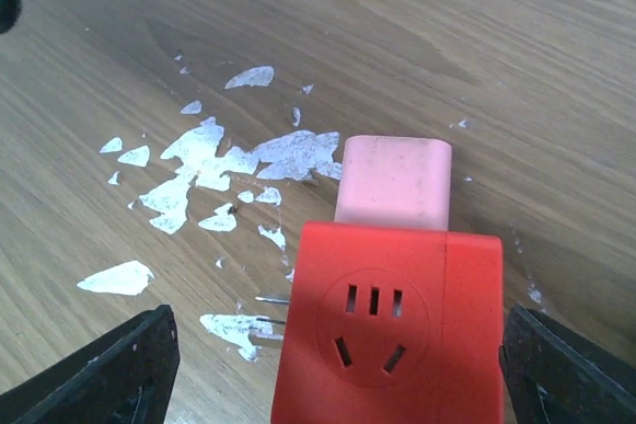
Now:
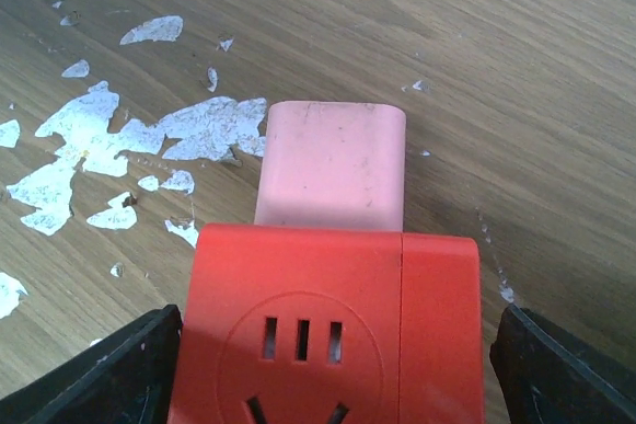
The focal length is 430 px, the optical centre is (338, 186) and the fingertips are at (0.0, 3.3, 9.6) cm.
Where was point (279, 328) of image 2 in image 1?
[358, 292]
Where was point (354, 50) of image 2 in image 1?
[410, 95]
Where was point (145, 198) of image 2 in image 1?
[243, 208]
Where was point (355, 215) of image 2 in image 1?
[411, 220]
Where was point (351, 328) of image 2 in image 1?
[409, 294]
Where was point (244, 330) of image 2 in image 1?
[334, 292]
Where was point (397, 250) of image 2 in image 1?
[443, 243]
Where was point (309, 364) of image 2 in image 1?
[378, 317]
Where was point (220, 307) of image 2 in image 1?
[317, 276]
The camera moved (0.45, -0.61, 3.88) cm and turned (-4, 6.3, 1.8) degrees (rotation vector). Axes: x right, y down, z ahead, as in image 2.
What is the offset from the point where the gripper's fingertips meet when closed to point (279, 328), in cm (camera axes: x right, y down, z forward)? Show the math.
In image 1: (358, 292)
Lens distortion: small
Without the rotation = (358, 292) rotated by (4, -6.3, -1.8) degrees = (314, 261)
Disparity in y = 261 − 328 = -67 px
Pixels from centre = 261 − 186 = 75 px
Depth = (focal length × move down − pixels from centre × move ahead) ÷ disparity = (430 × (-0.61) − 75 × 3.88) ÷ (-67) = (-262.3 − 291) ÷ (-67) = -553.3 ÷ (-67) = 8.3 cm
Right of the camera = (x − centre x) × depth ÷ focal length = (279 − 338) × 8.3 ÷ 430 = -1.1 cm
Down from the camera = (y − centre y) × depth ÷ focal length = (328 − 186) × 8.3 ÷ 430 = 2.7 cm
Offset = (right, down, depth) − fingertips = (-1.1, 2.7, 8.3) − (0.0, 3.3, 9.6) = (-1.1, -0.6, -1.3) cm
Is that point where the fingertips would close? maybe
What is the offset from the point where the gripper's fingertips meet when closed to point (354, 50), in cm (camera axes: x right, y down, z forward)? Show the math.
In image 1: (410, 95)
Lens distortion: small
Without the rotation = (410, 95) rotated by (4, -6.3, -1.8) degrees = (360, 63)
Disparity in y = 63 − 50 = 13 px
Pixels from centre = 63 − 186 = -123 px
Depth = (focal length × move down − pixels from centre × move ahead) ÷ disparity = (430 × (-0.61) − (-123) × 3.88) ÷ 13 = (-262.3 − (-477.24)) ÷ 13 = 214.94 ÷ 13 = 16.5 cm
Right of the camera = (x − centre x) × depth ÷ focal length = (354 − 338) × 16.5 ÷ 430 = 0.6 cm
Down from the camera = (y − centre y) × depth ÷ focal length = (50 − 186) × 16.5 ÷ 430 = -5.2 cm
Offset = (right, down, depth) − fingertips = (0.6, -5.2, 16.5) − (0.0, 3.3, 9.6) = (0.6, -8.5, 6.9) cm
Is that point where the fingertips would close? no
